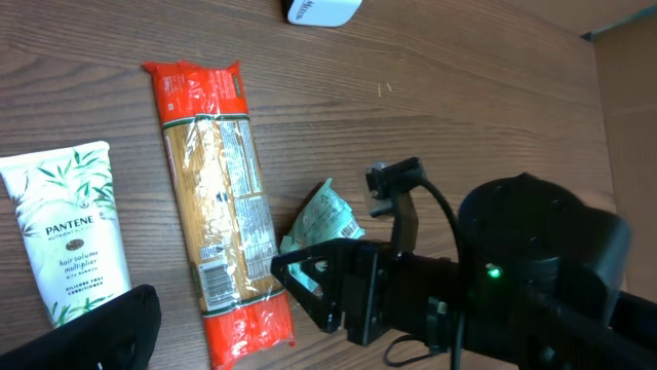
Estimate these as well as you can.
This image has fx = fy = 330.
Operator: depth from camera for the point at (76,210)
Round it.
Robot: approximately 27 centimeters
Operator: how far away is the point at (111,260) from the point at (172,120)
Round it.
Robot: approximately 13 centimeters
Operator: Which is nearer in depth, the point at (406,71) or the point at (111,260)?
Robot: the point at (111,260)
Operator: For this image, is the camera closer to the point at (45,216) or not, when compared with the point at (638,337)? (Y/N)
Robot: N
